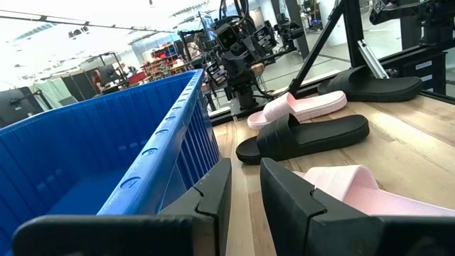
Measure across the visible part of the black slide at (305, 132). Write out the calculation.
Actual size ≈ 25.4 cm
Endpoints: (237, 147), (367, 119)
Apparent size = √((367 - 237)² + (147 - 119)²) = 133 px
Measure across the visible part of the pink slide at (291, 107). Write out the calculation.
Actual size ≈ 24.3 cm
Endpoints: (251, 114), (346, 98)
Apparent size = √((346 - 251)² + (114 - 98)²) = 96 px
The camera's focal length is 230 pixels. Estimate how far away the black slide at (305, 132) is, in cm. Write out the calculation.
Depth = focal length · actual size / apparent size = 230 · 25.4 / 133 = 43.9 cm
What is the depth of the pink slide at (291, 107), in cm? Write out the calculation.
Depth = focal length · actual size / apparent size = 230 · 24.3 / 96 = 58.2 cm
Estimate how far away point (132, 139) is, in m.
0.599
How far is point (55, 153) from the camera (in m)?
0.567
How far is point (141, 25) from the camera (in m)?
5.652
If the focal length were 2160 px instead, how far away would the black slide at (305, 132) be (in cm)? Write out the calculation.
Depth = focal length · actual size / apparent size = 2160 · 25.4 / 133 = 412.5 cm
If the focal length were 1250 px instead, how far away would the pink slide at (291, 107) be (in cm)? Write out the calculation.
Depth = focal length · actual size / apparent size = 1250 · 24.3 / 96 = 316.4 cm
